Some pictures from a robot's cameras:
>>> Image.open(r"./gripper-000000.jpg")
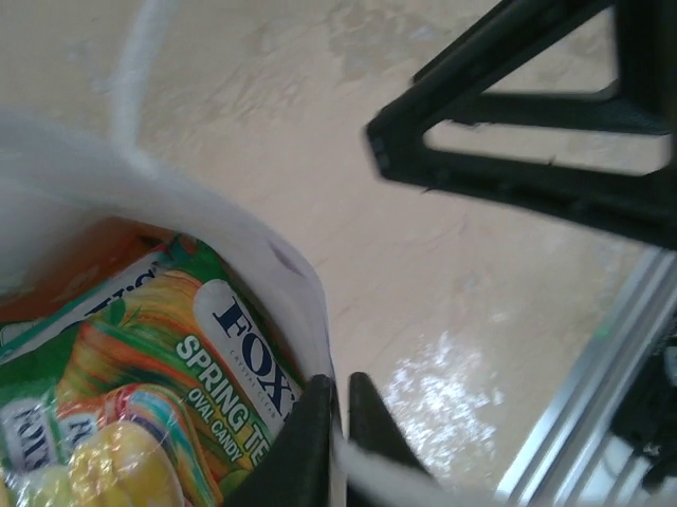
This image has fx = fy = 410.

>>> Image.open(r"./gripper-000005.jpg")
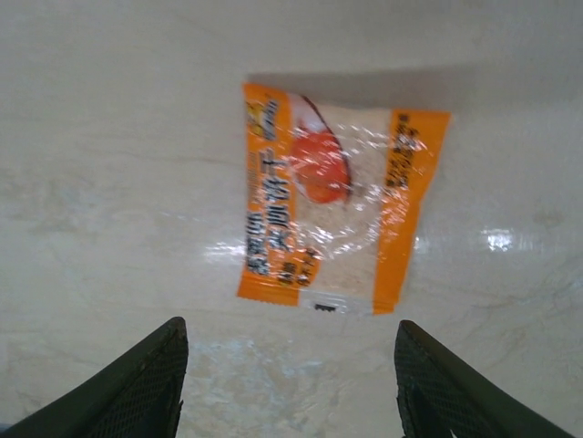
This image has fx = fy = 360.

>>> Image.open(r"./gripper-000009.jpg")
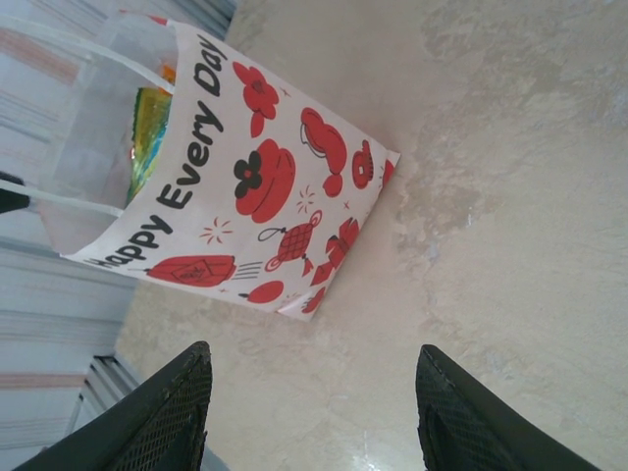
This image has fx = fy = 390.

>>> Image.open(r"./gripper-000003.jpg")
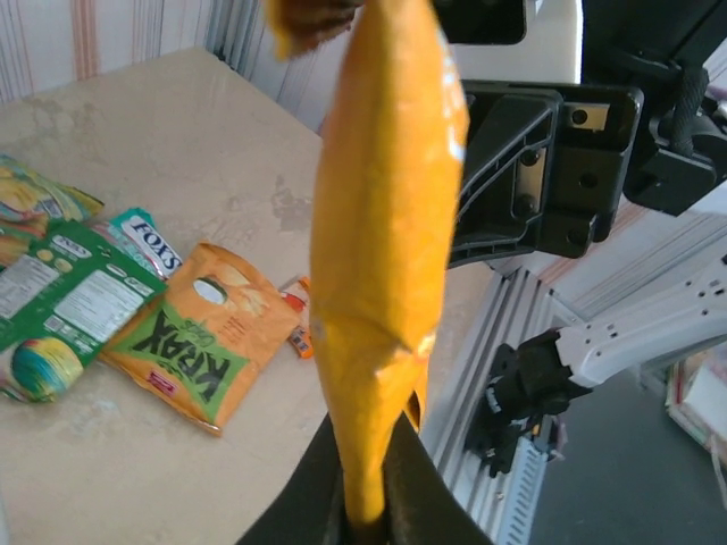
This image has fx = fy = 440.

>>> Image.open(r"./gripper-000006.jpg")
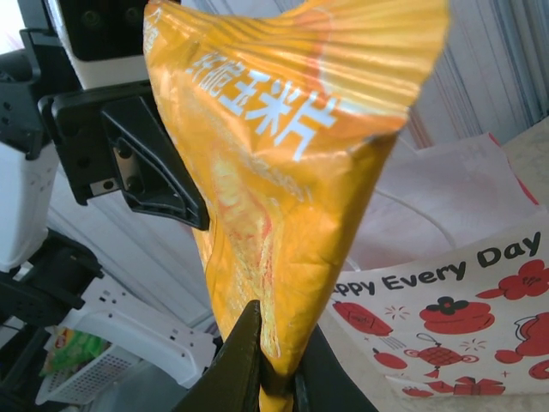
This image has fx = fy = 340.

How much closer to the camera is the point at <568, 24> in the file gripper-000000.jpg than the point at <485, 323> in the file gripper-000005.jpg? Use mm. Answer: 95
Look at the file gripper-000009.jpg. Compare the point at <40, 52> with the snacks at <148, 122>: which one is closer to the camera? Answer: snacks at <148, 122>
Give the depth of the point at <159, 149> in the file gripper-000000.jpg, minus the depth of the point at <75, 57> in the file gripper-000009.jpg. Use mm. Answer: -293
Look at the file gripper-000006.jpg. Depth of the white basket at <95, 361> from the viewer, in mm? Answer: 826
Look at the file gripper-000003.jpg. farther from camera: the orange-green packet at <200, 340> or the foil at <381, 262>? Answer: orange-green packet
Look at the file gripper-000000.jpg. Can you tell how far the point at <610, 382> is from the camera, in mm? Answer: 371
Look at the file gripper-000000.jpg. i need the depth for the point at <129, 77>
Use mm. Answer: 347
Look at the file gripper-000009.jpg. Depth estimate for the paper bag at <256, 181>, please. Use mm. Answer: 254
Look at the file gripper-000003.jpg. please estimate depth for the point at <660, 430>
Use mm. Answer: 760
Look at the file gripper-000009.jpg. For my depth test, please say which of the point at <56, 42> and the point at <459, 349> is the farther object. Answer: point at <56, 42>
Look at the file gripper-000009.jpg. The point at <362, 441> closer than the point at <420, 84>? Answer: yes
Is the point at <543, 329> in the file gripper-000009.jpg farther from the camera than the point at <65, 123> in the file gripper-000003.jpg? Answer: no
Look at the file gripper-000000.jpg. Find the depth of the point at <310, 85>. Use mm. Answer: 367
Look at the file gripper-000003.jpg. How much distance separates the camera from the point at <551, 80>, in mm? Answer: 181
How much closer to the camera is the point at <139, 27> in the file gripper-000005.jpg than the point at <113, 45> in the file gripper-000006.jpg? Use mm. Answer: 26
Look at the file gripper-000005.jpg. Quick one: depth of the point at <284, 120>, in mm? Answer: 134
